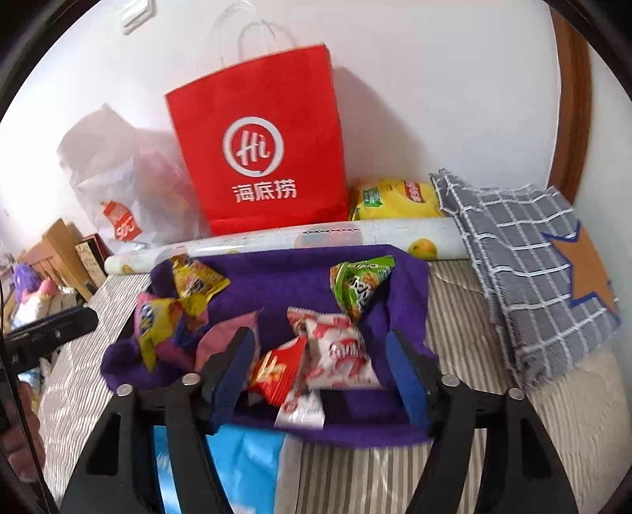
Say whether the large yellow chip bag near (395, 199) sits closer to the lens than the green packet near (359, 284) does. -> No
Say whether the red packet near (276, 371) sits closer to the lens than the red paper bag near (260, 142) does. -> Yes
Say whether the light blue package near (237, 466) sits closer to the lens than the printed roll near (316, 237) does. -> Yes
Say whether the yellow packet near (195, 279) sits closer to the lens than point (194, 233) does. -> Yes
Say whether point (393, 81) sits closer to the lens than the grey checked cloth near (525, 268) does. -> No
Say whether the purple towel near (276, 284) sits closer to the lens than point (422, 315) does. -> No
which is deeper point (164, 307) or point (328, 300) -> Point (328, 300)
